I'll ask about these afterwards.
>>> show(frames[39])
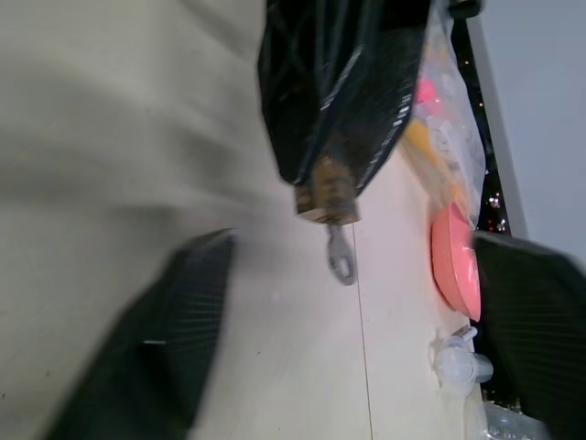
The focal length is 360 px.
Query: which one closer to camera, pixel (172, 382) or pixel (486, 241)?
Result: Measured from the camera, the closer of pixel (172, 382) and pixel (486, 241) is pixel (172, 382).
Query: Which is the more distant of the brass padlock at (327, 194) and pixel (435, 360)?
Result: Between pixel (435, 360) and the brass padlock at (327, 194), the one that lies farther from the camera is pixel (435, 360).
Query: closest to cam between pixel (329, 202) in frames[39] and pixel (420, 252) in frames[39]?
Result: Of pixel (329, 202) in frames[39] and pixel (420, 252) in frames[39], the one in front from the camera's view is pixel (329, 202) in frames[39].
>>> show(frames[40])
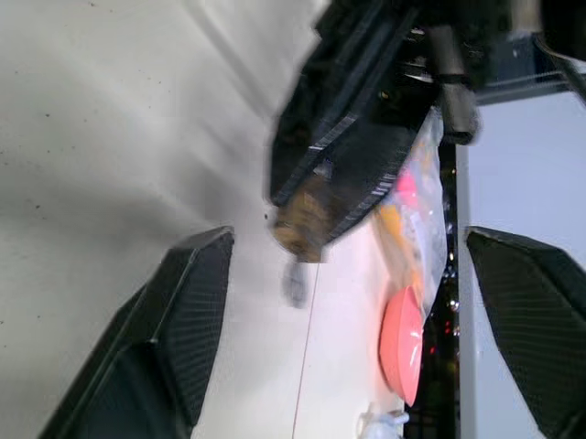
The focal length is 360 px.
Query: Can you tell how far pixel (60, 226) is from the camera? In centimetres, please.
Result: The photo places pixel (60, 226) at a depth of 12.6 cm.
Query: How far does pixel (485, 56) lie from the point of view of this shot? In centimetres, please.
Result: The distance between the camera and pixel (485, 56) comes out to 11.3 cm.
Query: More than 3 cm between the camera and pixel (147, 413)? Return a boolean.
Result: True
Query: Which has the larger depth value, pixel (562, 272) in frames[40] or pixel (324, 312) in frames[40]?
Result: Of the pair pixel (562, 272) in frames[40] and pixel (324, 312) in frames[40], the one farther out is pixel (324, 312) in frames[40].
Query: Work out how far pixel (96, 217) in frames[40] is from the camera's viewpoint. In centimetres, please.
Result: The camera depth at pixel (96, 217) in frames[40] is 13.7 cm.
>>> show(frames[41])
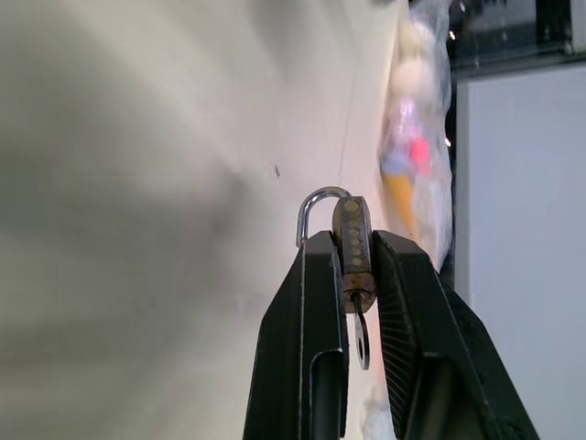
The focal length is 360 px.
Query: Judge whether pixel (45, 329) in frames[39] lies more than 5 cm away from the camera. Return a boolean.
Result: True
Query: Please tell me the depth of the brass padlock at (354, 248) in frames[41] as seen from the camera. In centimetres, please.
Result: The camera is separated from the brass padlock at (354, 248) in frames[41] by 8.9 cm.
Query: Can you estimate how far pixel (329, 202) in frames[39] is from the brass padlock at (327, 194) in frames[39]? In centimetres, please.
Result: The real-world distance between the brass padlock at (327, 194) in frames[39] and pixel (329, 202) in frames[39] is approximately 0.4 cm.
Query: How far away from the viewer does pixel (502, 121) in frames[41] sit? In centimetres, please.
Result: Along the camera's viewing axis, pixel (502, 121) in frames[41] is 86.7 cm out.
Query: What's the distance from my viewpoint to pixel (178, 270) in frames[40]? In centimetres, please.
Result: The camera sees pixel (178, 270) in frames[40] at a depth of 7.0 cm.
